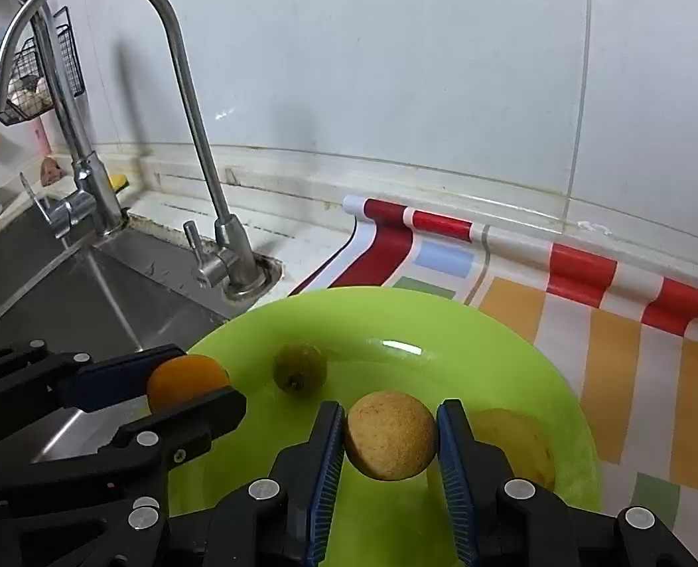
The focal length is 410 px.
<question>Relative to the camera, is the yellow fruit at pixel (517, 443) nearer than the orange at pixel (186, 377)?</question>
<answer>Yes.</answer>
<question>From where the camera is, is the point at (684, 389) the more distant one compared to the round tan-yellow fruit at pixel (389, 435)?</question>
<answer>Yes.</answer>
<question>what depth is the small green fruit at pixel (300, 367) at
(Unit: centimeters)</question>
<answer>19.3 cm.</answer>
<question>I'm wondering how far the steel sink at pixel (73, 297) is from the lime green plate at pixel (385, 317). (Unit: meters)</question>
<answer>0.354 m.</answer>
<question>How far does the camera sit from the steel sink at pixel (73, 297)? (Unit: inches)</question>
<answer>14.7 in.</answer>
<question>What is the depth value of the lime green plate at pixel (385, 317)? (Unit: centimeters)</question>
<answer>23.0 cm.</answer>
